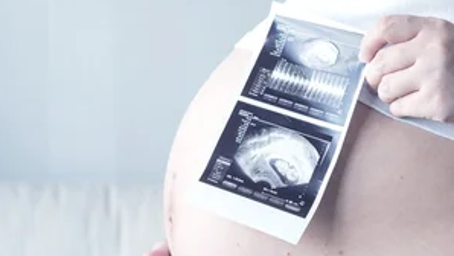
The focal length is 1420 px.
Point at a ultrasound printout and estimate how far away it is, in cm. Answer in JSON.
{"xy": [285, 125], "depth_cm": 103.3}
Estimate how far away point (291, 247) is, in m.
1.041
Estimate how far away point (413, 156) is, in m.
1.015
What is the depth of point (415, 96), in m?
0.986
